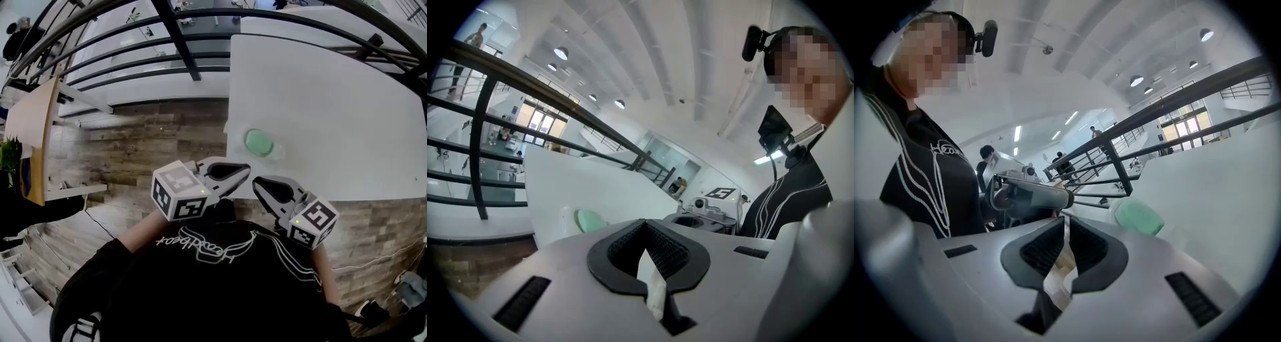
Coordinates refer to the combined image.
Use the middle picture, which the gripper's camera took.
### Work out which of the soap seen at x=588, y=220 and the surface at x=654, y=86 is closer to the camera. Reply in plain English.
The soap seen at x=588, y=220 is nearer.

### Judging from the image, how far is the surface at x=629, y=144 from the soap seen at x=588, y=220 (metres)? Reply in plain English.
It comes to 0.91 m.

### Find the distance between the surface at x=730, y=179 and the camera. I need it in metres. Reply in plain English.
The depth is 3.12 m.

### Can you tell how far the surface at x=622, y=92 is from the camera (metres)? Reply in plain English.
4.82 m.

### Tell me the distance between the camera and the surface at x=608, y=189. I need it in metres. Reply in plain English.
Close to 0.49 m.

